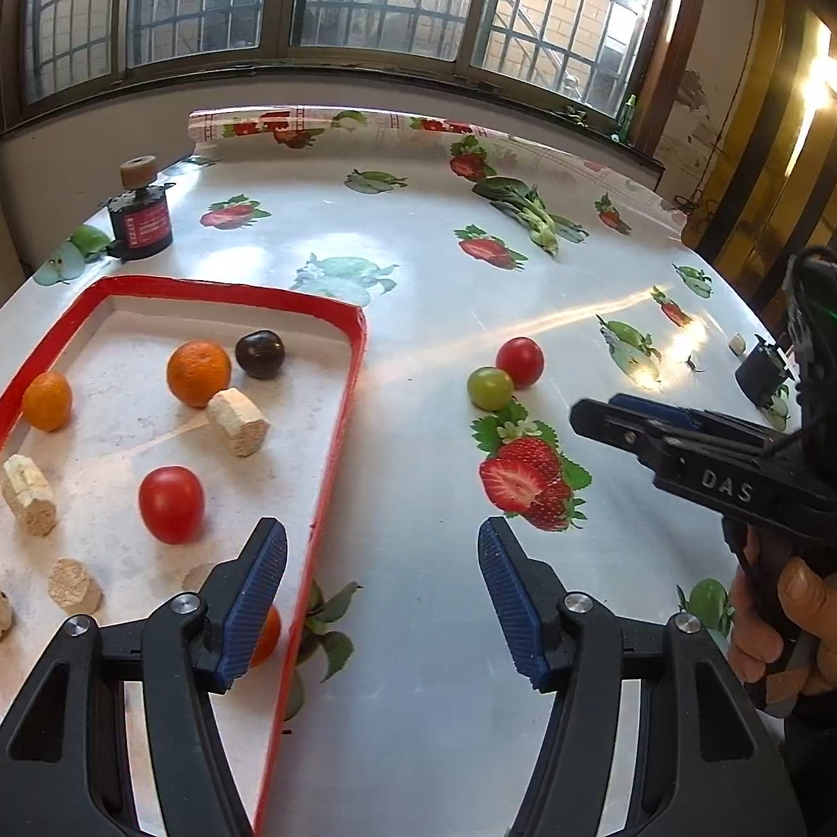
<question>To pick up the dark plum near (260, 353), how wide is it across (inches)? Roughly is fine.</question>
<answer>1 in.</answer>
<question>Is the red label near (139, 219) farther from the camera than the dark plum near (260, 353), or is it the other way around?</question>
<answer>The red label.</answer>
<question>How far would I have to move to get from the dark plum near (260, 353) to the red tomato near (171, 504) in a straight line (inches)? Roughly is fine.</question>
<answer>4 in.</answer>
